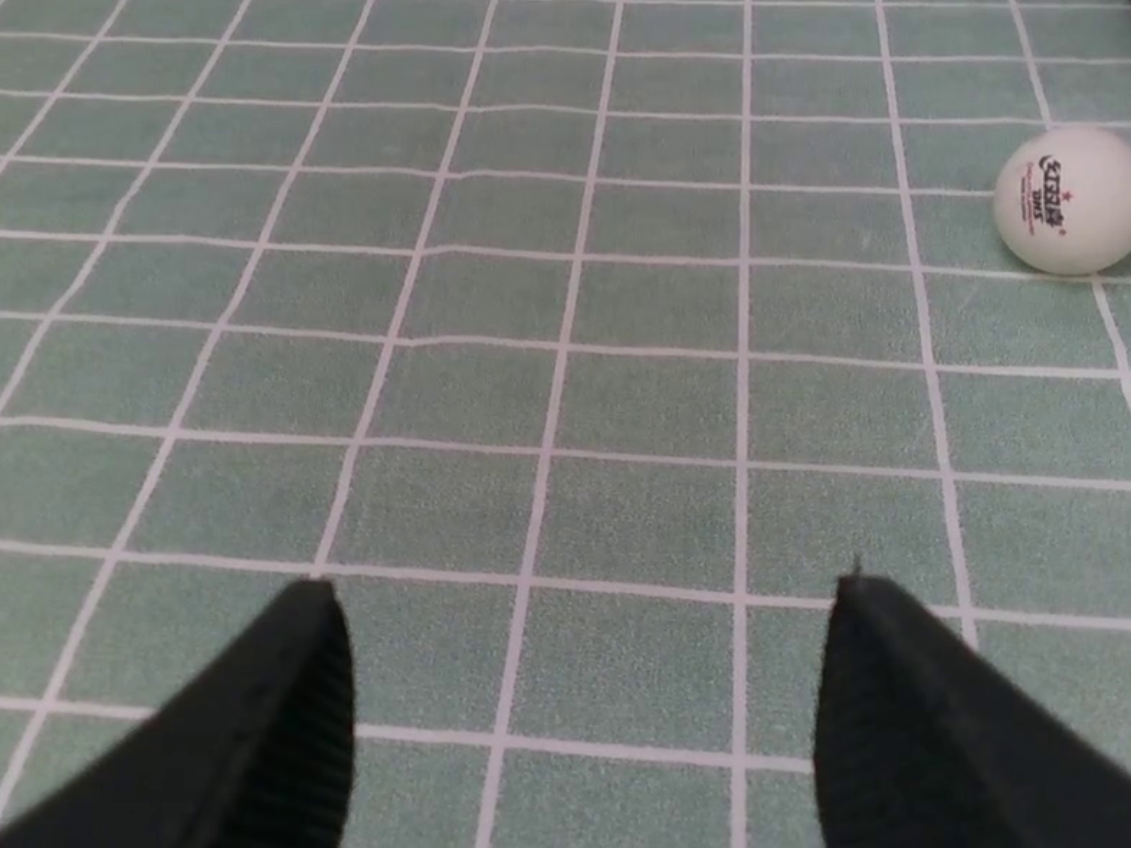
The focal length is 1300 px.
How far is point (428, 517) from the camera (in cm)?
30.6
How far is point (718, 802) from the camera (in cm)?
25.2
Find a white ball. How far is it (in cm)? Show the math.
Location: (1074, 190)
Opposite edges: (1073, 127), (1073, 274)
Size in the image = 274 − 127 = 147 px
Physical size ≈ 3.9 cm
Distance from the camera = focal length × physical size ÷ size in the image = 1300 × 3.9 ÷ 147 = 34.5 cm
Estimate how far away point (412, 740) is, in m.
0.263
